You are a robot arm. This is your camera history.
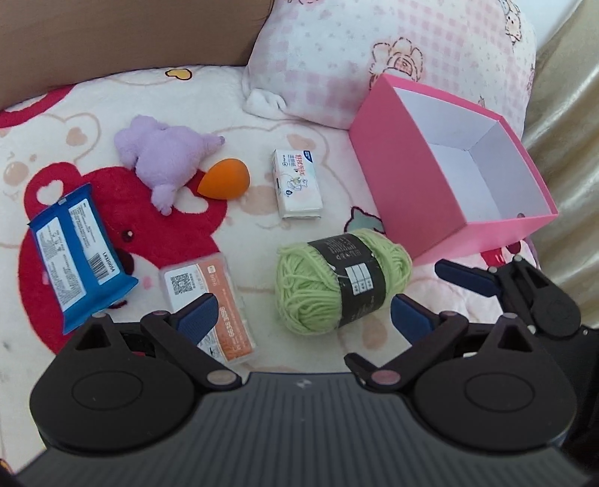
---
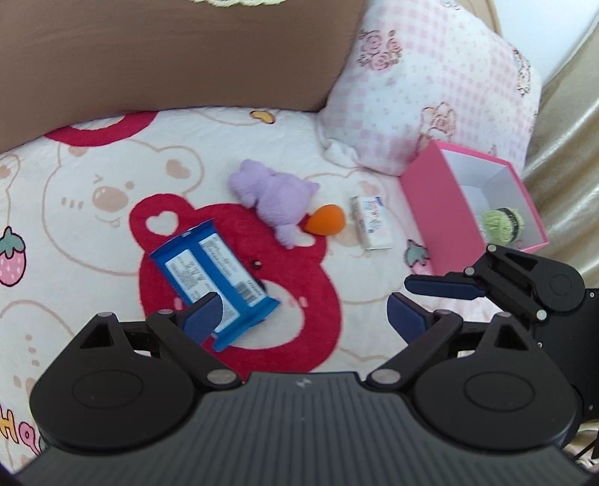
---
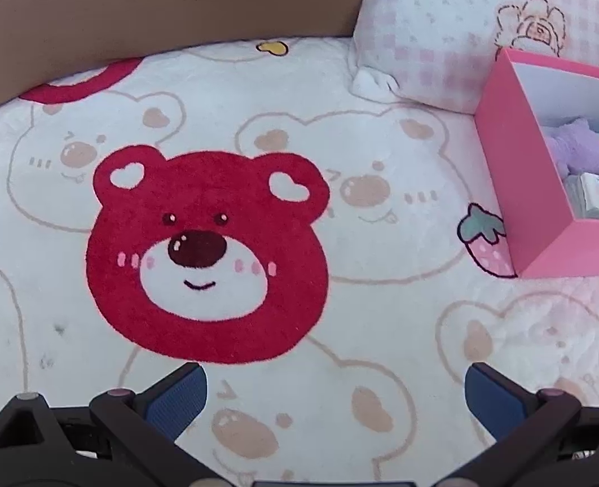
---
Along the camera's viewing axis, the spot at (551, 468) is 2.2 inches out.
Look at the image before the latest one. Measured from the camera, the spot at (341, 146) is 16.9 inches away.
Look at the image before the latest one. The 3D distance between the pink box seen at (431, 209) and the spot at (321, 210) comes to 7.3 inches.
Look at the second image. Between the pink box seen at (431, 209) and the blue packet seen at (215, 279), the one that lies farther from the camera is the pink box.
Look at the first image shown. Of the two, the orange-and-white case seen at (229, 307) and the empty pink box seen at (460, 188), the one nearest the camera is the orange-and-white case.
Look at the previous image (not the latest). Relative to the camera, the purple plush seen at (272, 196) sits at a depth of 13.0 inches.
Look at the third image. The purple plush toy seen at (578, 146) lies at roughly 14.7 inches from the camera.
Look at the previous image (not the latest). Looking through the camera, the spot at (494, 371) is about 2.1 inches away.
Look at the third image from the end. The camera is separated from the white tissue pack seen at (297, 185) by 11.5 inches.
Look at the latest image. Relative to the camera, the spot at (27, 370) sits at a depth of 12.3 inches.
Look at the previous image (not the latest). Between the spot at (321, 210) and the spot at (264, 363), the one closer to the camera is the spot at (264, 363).
